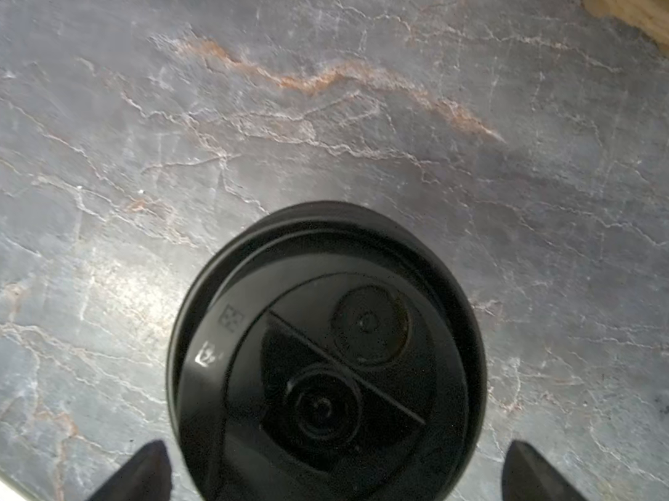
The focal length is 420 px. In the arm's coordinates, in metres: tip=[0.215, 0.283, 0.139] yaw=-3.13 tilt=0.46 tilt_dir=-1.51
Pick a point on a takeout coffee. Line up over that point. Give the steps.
Takeout coffee: at (326, 386)
Where the gripper would land: (330, 451)
Gap right in the image ~ -0.001 m
Gap up in the image ~ 0.015 m
Image right, in the arm's axes = (cos(yaw), sin(yaw)) = (cos(-3.13), sin(-3.13)) = (-1.000, -0.012)
Image up, in the arm's axes = (-sin(yaw), cos(yaw)) = (0.012, -1.000)
Move = gap right * image right + gap up * image up = -0.001 * (-1.000, -0.012) + 0.015 * (0.012, -1.000) = (0.001, -0.015) m
Target = tip + move = (0.215, 0.283) + (0.001, -0.015) = (0.216, 0.268) m
Length of the move = sqrt(0.001**2 + (-0.015)**2) = 0.015 m
Lined up before the move (within 0.02 m)? 0.015 < 0.02, so yes
